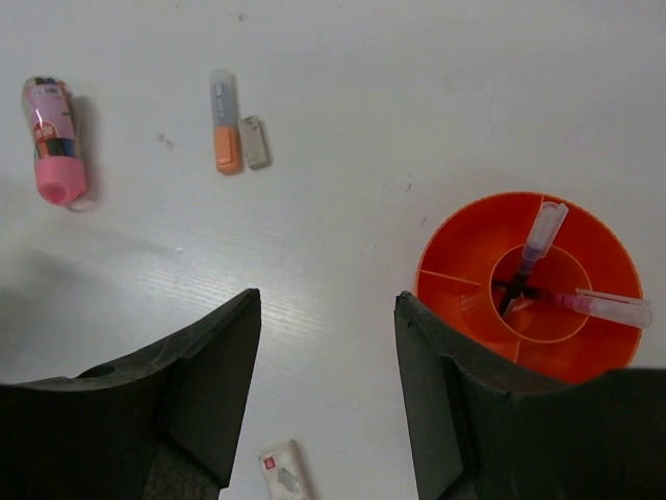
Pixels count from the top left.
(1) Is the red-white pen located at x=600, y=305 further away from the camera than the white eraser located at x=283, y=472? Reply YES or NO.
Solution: NO
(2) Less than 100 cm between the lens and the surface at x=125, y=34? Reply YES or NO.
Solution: YES
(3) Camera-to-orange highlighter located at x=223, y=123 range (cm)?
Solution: 41.7 cm
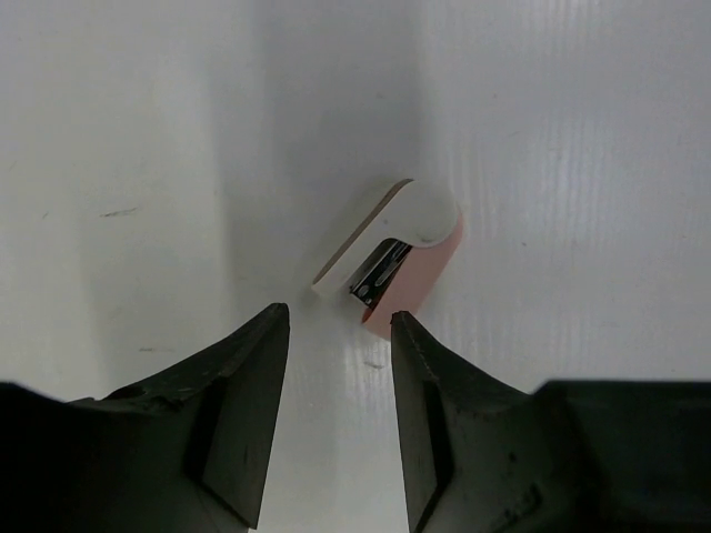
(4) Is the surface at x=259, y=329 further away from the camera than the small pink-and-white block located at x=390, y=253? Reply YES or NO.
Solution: NO
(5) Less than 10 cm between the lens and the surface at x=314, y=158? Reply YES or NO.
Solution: NO
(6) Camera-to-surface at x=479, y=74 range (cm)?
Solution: 17.9 cm
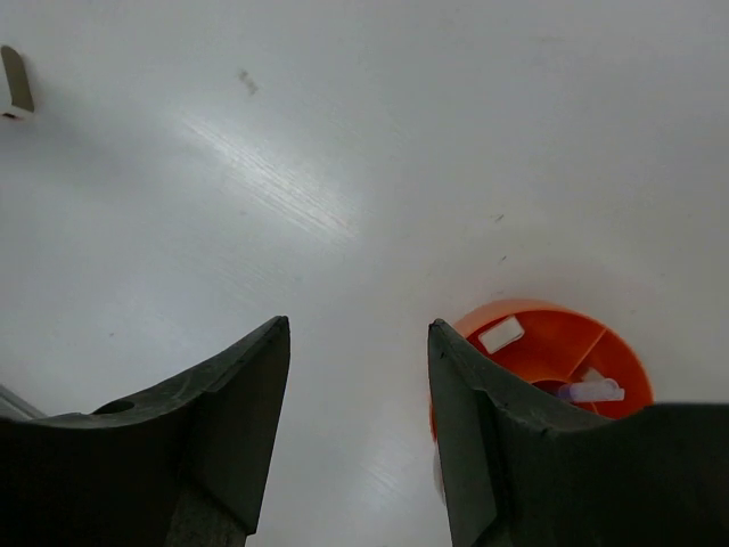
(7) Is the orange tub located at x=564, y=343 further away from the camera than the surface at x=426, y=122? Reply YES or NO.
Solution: NO
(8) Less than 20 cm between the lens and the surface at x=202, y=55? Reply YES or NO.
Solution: NO
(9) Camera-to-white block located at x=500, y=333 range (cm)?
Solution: 31.6 cm
